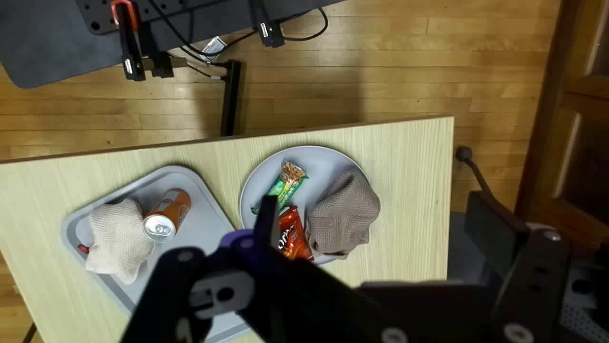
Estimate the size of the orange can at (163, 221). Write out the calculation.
Real span ≈ 10.8 cm
Edge pixels: (149, 238), (187, 194)
Span in the image = √((187 − 149)² + (238 − 194)²) = 58 px
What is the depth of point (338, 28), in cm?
126.2
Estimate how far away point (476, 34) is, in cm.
129.6
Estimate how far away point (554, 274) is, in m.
0.087
